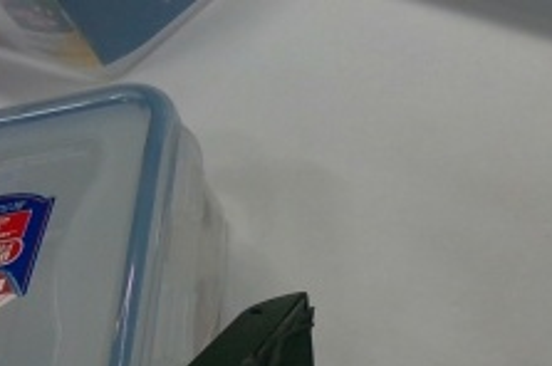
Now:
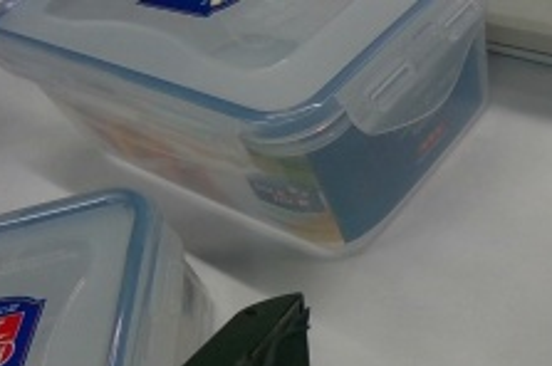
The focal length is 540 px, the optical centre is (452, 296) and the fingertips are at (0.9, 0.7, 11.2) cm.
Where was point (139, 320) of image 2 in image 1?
[160, 224]
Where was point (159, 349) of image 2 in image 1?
[182, 253]
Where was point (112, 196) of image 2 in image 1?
[125, 95]
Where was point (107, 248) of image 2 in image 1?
[121, 148]
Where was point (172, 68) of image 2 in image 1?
out of view
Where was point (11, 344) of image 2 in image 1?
[19, 242]
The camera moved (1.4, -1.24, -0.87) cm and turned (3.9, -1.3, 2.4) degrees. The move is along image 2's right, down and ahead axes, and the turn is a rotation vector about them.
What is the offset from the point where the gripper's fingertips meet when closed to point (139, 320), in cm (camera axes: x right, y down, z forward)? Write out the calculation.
Same point in image 1: (160, 224)
Lens distortion: small
Without the rotation = (160, 224) rotated by (-3.9, 1.3, -2.4) degrees = (175, 274)
Parallax in y = 274 - 320 = -46 px
Pixels from centre = 274 - 296 = -22 px
Depth = (focal length * move down - pixels from centre * move ahead) / parallax = (540 * (-1.24) - (-22) * (-0.87)) / (-46) = (-669.6 - 19.14) / (-46) = -688.74 / (-46) = 15.0 cm
Right of the camera = (x - centre x) * depth / focal length = (139 - 452) * 15.0 / 540 = -8.7 cm
Down from the camera = (y - centre y) * depth / focal length = (320 - 296) * 15.0 / 540 = 0.7 cm
From the fingertips = (right, down, depth) - fingertips = (-8.7, 0.7, 15.0) - (0.9, 0.7, 11.2) = (-9.6, 0.0, 3.8) cm
Between the fingers? no
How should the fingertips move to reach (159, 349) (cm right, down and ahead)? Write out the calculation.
Same point in image 1: (182, 253)
Lens distortion: small
Without the rotation = (182, 253) rotated by (-3.9, 1.3, -2.4) degrees = (197, 301)
Parallax in y = 301 - 349 = -48 px
Pixels from centre = 301 - 296 = 5 px
Depth = (focal length * move down - pixels from centre * move ahead) / parallax = (540 * (-1.24) - 5 * (-0.87)) / (-48) = (-669.6 - (-4.35)) / (-48) = -665.25 / (-48) = 13.9 cm
Right of the camera = (x - centre x) * depth / focal length = (159 - 452) * 13.9 / 540 = -7.5 cm
Down from the camera = (y - centre y) * depth / focal length = (349 - 296) * 13.9 / 540 = 1.4 cm
From the fingertips = (right, down, depth) - fingertips = (-7.5, 1.4, 13.9) - (0.9, 0.7, 11.2) = (-8.4, 0.7, 2.7) cm
Between the fingers? no
